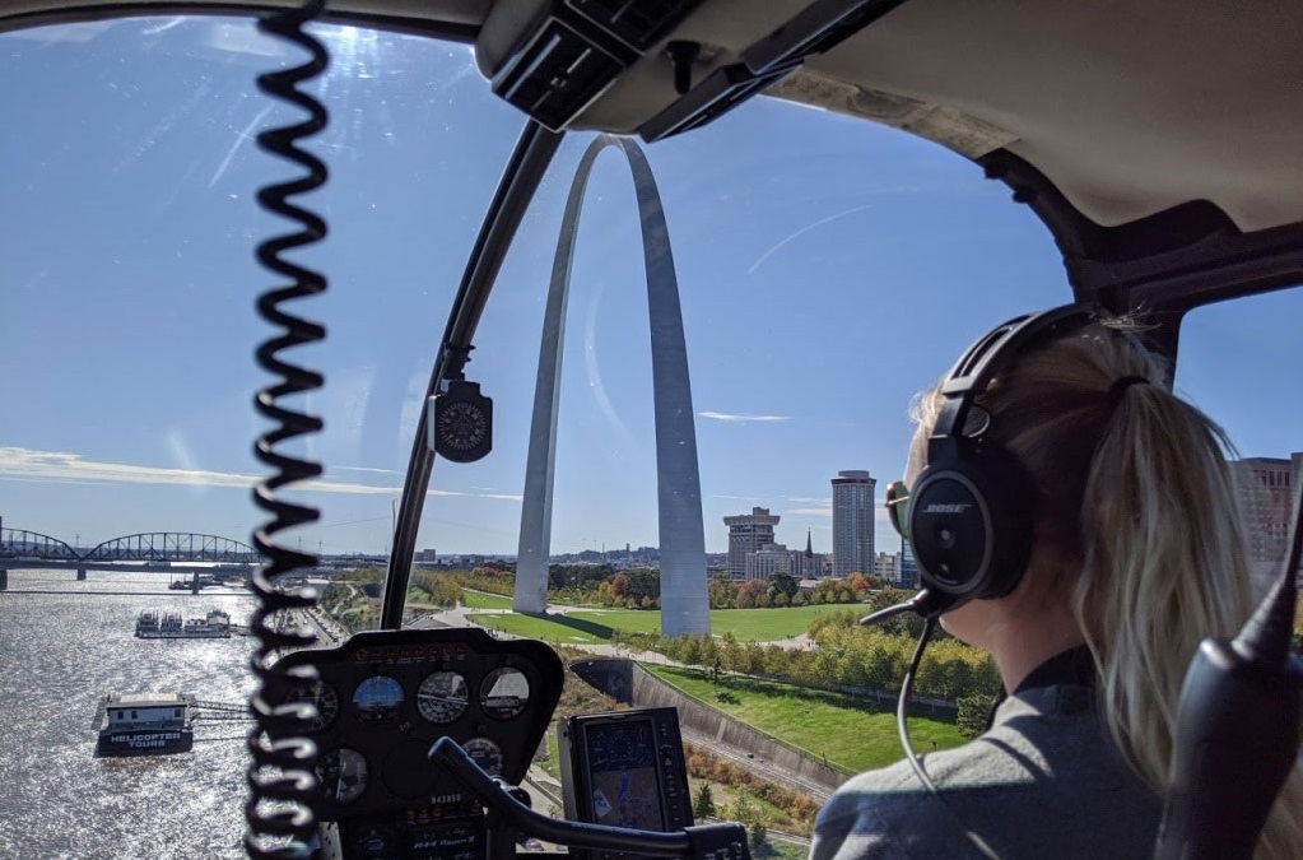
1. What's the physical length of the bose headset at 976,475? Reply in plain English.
It measures roughly 204 millimeters.
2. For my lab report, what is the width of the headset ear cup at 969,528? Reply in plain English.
Approximately 79 millimeters.
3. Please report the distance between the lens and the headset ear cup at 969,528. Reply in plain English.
928 millimeters, roughly.
